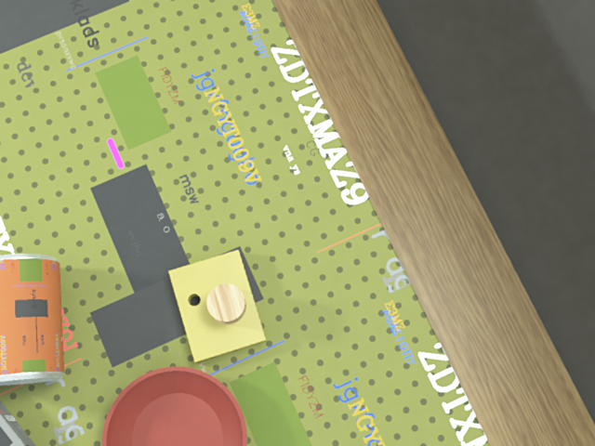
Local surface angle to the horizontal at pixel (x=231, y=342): 0 degrees
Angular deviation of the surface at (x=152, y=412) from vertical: 90 degrees
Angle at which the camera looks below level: 78 degrees
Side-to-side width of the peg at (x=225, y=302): 3.4 centimeters
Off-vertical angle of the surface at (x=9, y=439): 90 degrees
